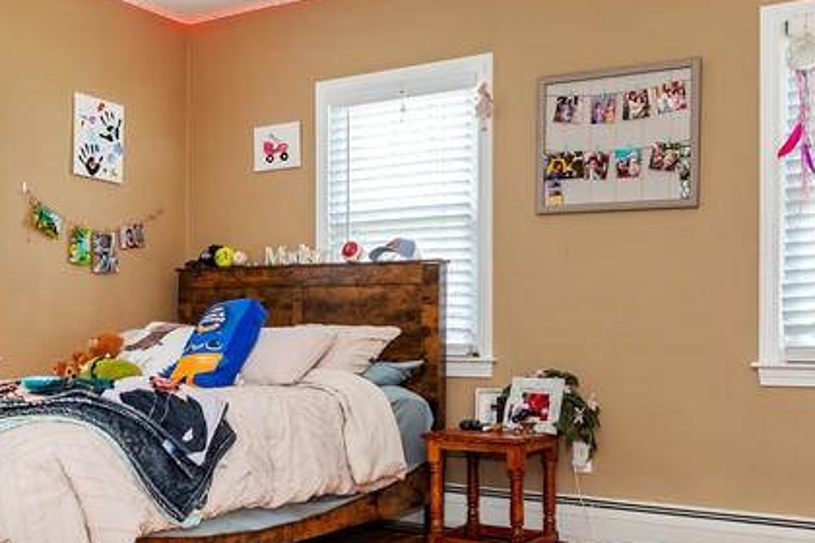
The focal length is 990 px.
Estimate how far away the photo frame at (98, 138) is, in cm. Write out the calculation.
Edges: (99, 97), (97, 181)
Actual size ~ 37.6 cm
Size in pixels = sqrt((99 - 97)**2 + (181 - 97)**2) = 84 px
Depth = focal length * actual size / size in pixels = 990 * 37.6 / 84 = 443.1 cm
